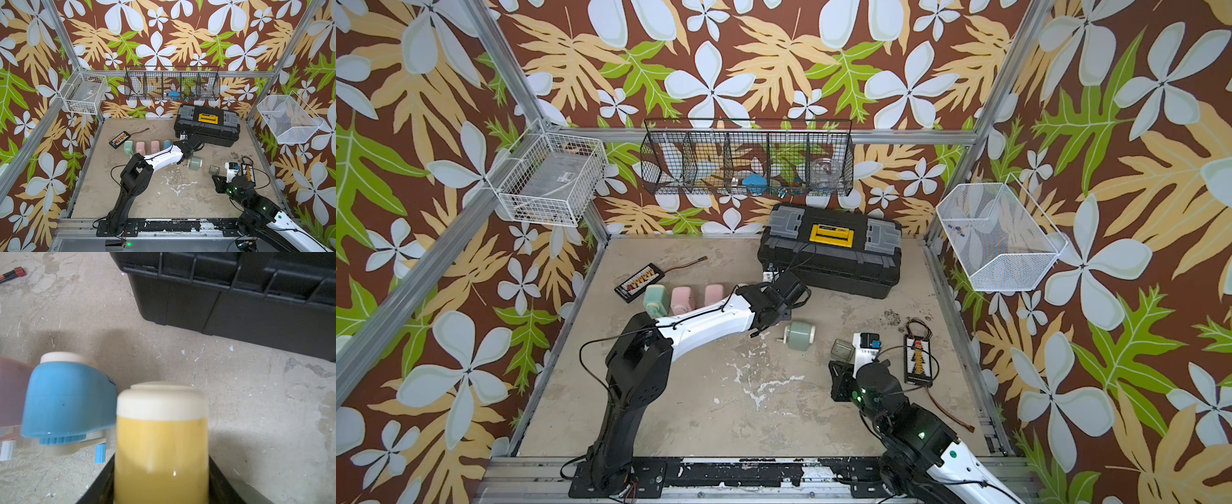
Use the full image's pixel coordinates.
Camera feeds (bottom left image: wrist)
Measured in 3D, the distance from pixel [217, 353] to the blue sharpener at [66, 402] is 18.9 cm.
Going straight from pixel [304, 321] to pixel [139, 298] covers 17.5 cm.
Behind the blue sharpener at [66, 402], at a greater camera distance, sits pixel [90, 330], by 10.3 cm.
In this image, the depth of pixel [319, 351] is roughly 19.4 cm.
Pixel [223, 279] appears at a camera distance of 11.3 cm.
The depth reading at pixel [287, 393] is 20.1 cm.
